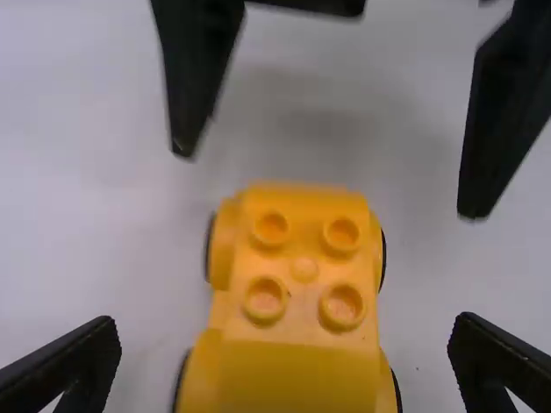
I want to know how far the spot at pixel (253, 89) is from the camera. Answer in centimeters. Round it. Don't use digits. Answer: Twenty centimetres.
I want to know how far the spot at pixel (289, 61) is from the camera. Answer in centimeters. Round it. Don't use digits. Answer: Twenty-one centimetres.
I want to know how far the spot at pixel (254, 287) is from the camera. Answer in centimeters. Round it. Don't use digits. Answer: Eight centimetres.
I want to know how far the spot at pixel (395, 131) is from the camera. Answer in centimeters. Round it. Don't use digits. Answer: Eighteen centimetres.
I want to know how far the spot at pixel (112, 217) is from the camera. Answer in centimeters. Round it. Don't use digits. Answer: Fifteen centimetres.
